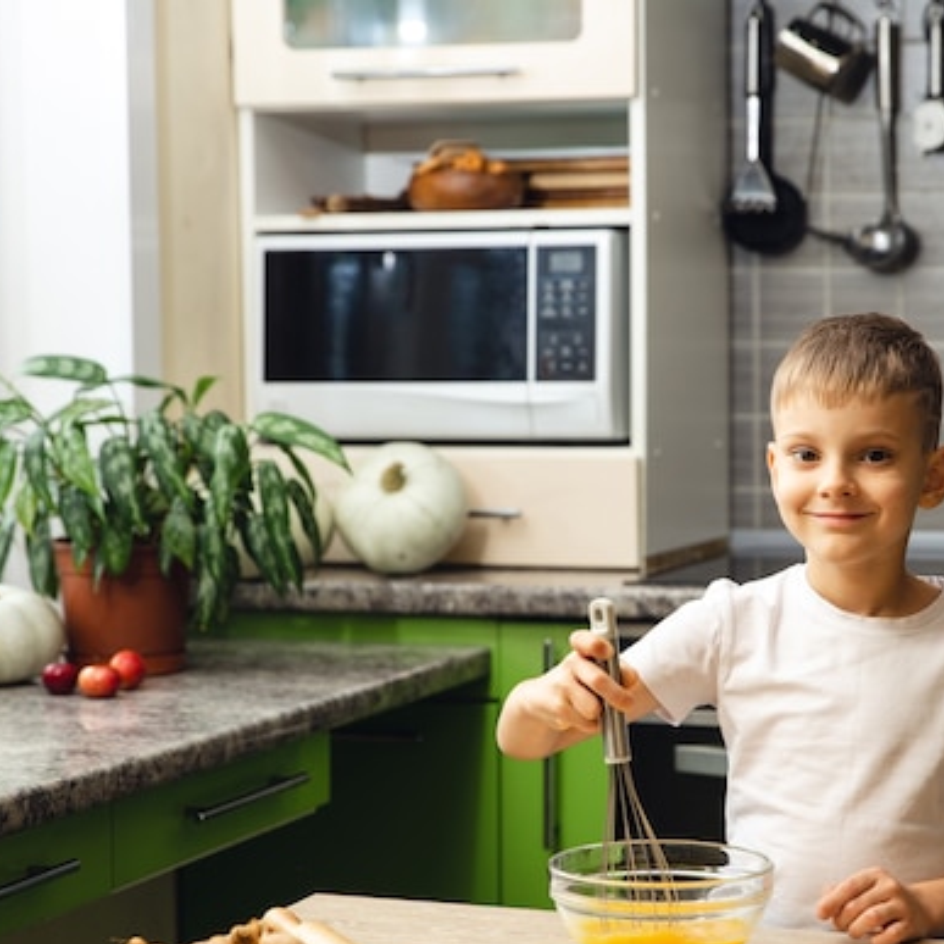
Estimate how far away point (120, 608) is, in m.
2.584
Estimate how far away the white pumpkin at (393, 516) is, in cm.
291.6
